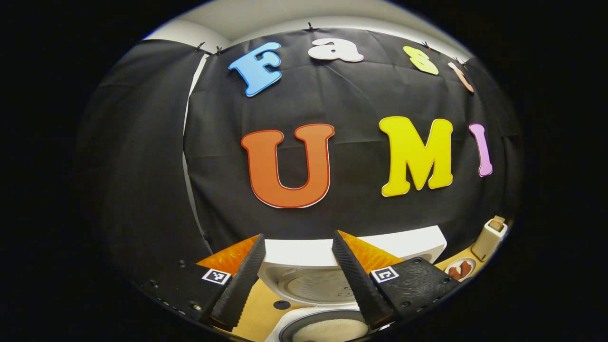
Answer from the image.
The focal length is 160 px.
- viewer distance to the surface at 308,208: 48 cm.
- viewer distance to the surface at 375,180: 44 cm.
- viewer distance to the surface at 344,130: 45 cm.
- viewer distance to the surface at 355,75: 41 cm.
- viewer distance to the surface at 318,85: 45 cm.
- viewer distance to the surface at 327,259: 11 cm.
